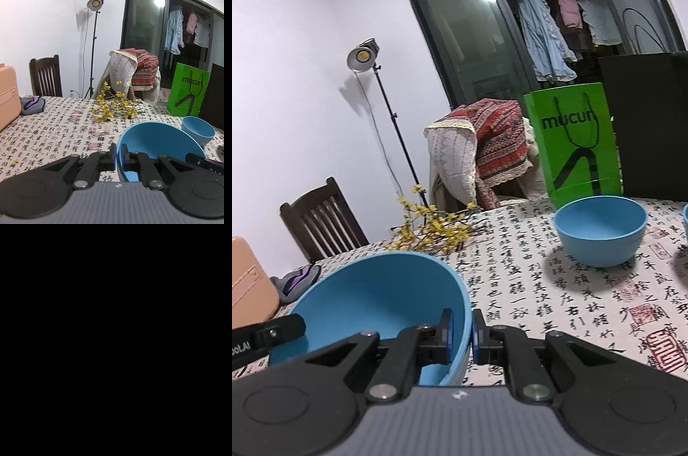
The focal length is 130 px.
(1) Between the spot at pixel (118, 148) and the yellow flower sprig at (113, 106), what's the distance?
Solution: 45.2 cm
(2) Say the depth of the table at (51, 131).
Solution: 44.9 cm
(3) In this picture, how far from the camera is the medium blue bowl at (197, 130)?
Solution: 47.6 cm
(4) What's the distance to the large blue bowl at (156, 139) from the camera position?
Solution: 22.1 cm
(5) Figure out whether the spot at pixel (199, 77) or the spot at pixel (118, 148) is nearer the camera.
Solution: the spot at pixel (118, 148)
(6) What is the distance between the spot at pixel (95, 28) and the table at (51, 131), measured point to point?
Solution: 162.2 cm
